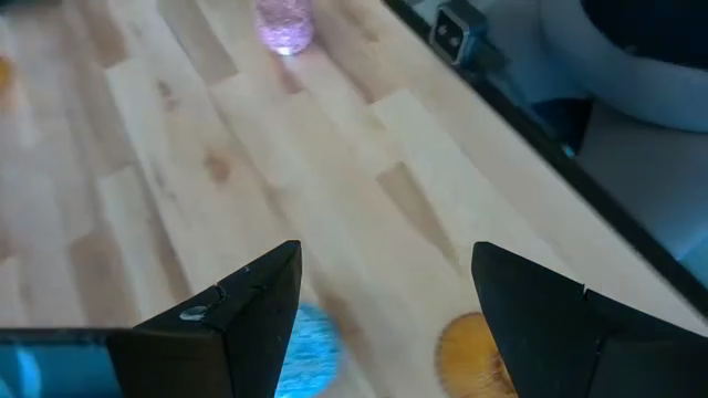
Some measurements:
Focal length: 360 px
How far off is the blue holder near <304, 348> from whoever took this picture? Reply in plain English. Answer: Depth: 25.7cm.
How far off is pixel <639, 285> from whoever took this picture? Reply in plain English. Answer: Depth: 30.2cm.
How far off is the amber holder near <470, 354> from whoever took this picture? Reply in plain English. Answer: Depth: 28.3cm.
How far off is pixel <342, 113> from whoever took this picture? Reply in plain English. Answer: Depth: 38.7cm.
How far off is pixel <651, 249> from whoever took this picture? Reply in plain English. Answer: Depth: 31.0cm.
